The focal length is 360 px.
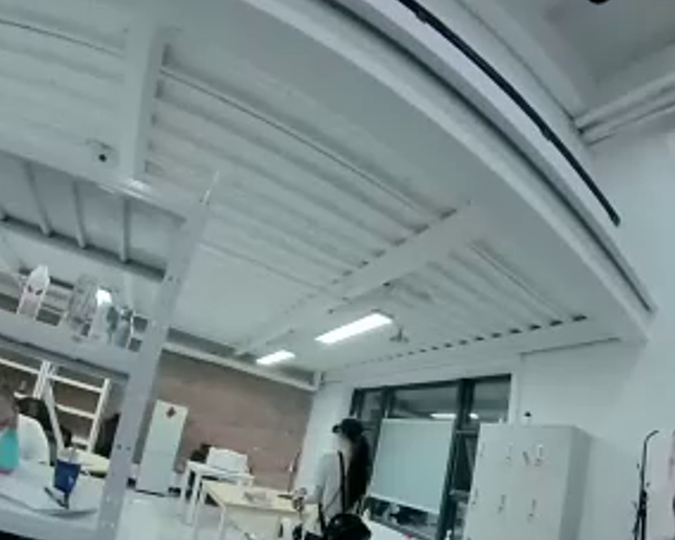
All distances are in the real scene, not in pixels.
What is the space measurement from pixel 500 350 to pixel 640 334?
1.513m

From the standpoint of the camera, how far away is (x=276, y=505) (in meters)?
2.637

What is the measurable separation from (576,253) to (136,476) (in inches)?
243.58

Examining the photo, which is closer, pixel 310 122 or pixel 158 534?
pixel 310 122

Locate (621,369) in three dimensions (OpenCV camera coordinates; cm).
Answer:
(250.1, 73.1, 258.0)

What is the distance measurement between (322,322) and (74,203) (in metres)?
3.538

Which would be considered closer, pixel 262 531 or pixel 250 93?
pixel 250 93

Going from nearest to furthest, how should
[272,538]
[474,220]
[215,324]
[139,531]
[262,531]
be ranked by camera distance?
[474,220] < [139,531] < [272,538] < [262,531] < [215,324]

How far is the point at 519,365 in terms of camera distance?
350.5cm

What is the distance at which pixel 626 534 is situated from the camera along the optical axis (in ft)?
5.908

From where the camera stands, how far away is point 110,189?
0.873 meters

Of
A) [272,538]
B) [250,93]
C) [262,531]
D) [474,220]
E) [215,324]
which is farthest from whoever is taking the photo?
[215,324]

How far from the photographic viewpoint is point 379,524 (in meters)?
4.166

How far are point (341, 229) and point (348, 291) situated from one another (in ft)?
2.442

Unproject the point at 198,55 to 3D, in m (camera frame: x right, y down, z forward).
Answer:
(-0.669, -1.089, 1.706)

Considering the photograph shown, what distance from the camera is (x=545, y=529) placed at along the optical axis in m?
2.049

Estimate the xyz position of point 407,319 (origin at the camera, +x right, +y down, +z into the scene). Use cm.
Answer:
(78.2, 53.8, 394.9)

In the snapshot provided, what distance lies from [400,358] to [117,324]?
461.5 cm

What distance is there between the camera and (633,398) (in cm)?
236.6

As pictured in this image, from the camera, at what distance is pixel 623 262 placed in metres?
2.251

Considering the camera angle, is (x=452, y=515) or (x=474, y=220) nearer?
(x=474, y=220)

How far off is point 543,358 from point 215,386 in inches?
187.58

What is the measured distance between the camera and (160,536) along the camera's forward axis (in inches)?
111.81
